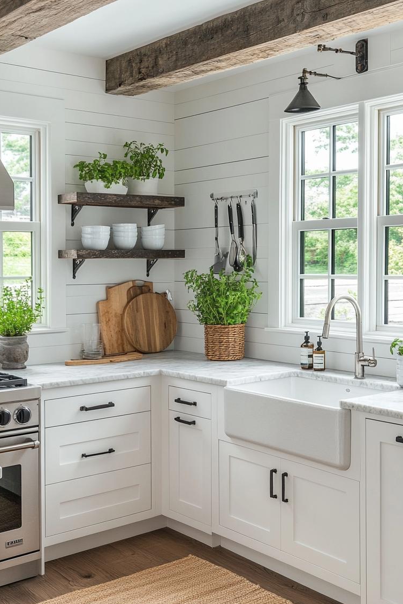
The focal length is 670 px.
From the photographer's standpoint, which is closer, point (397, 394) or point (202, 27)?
point (397, 394)

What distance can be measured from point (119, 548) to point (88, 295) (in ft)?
4.90

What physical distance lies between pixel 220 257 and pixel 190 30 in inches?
52.8

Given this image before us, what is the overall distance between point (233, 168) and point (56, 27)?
1.53 m

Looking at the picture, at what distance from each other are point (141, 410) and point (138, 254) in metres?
1.01

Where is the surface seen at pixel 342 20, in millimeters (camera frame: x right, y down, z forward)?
(569, -1134, 2725)

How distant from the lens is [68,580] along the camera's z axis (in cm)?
315

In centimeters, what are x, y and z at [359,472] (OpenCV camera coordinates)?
(63, 68, 264)

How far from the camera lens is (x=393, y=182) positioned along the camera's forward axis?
11.2 feet

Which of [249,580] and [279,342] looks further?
[279,342]

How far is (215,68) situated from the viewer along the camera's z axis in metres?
3.51

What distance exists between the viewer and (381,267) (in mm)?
3469

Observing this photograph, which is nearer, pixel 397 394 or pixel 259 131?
pixel 397 394

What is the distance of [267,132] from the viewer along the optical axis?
154 inches

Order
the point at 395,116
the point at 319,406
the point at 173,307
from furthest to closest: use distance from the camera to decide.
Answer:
the point at 173,307 > the point at 395,116 > the point at 319,406

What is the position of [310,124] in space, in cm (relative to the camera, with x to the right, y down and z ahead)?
(61, -100, 379)

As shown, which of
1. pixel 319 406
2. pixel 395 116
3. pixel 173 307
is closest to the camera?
pixel 319 406

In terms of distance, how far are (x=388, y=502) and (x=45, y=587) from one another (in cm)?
163

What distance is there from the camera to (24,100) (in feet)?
12.5

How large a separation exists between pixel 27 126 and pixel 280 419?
2231 millimetres

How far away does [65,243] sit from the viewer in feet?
13.2

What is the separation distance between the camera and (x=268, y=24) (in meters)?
3.05

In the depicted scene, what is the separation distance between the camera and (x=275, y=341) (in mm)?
3918
